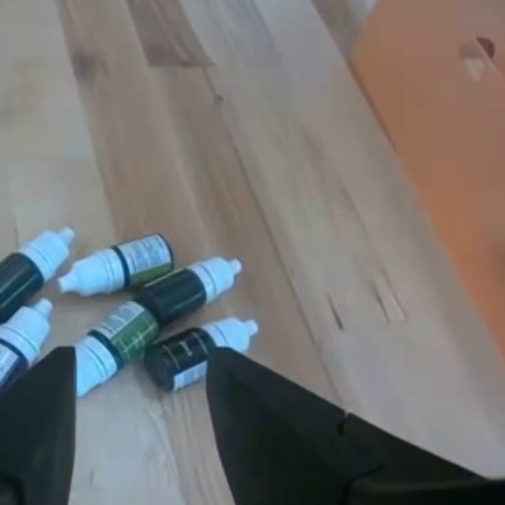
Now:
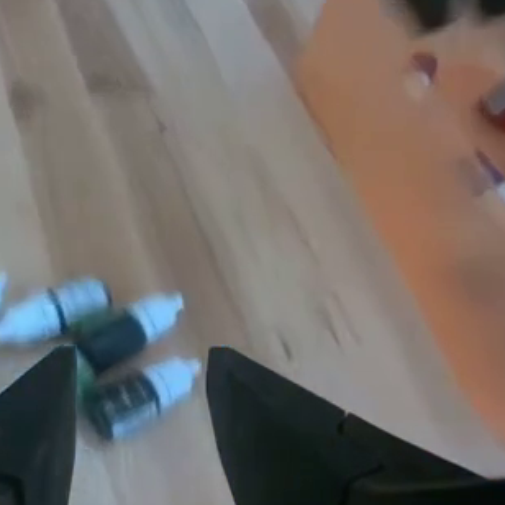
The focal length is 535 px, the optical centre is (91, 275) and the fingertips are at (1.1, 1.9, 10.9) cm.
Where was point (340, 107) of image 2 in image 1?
[395, 89]
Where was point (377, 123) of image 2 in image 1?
[434, 105]
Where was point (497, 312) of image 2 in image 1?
out of view
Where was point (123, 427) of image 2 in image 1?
[184, 377]
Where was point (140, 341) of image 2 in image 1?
[200, 300]
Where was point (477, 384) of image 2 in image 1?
out of view
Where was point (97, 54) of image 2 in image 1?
[157, 27]
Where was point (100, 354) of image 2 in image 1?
[164, 309]
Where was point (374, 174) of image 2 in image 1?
[427, 156]
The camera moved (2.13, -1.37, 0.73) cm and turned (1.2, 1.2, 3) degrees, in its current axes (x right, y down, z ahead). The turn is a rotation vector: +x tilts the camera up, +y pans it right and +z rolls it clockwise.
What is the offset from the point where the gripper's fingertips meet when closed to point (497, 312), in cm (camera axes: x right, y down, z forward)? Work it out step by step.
Same point in image 1: out of view, so can't triangulate
Estimated depth ≈ 21.8 cm
Right of the camera ≈ 16.7 cm
Down from the camera ≈ 1.5 cm
Offset = (right, down, depth) - fingertips = (16.7, 1.5, 21.8) - (1.1, 1.9, 10.9) = (15.6, -0.4, 10.9) cm
If I closed now, would that point be between the fingertips? no
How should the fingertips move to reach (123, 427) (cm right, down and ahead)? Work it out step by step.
Same point in image 1: (184, 377)
Lens distortion: small
With the camera's turn undone = (184, 377) rotated by (-1.2, -1.2, -3) degrees = (178, 384)
Disparity in x = 178 - 123 = 55 px
Pixels from centre = 178 - 91 = 87 px
Depth = (focal length × move right - pixels from centre × move ahead) / disparity = (535 × 2.13 - 87 × 0.73) / 55 = (1139.55 - 63.51) / 55 = 1076.04 / 55 = 19.6 cm
Right of the camera = (x - centre x) × depth / focal length = (123 - 91) × 19.6 / 535 = 1.2 cm
Down from the camera = (y - centre y) × depth / focal length = (427 - 275) × 19.6 / 535 = 5.6 cm
Offset = (right, down, depth) - fingertips = (1.2, 5.6, 19.6) - (1.1, 1.9, 10.9) = (0.1, 3.7, 8.7) cm
If I closed now, would that point be between the fingertips? no
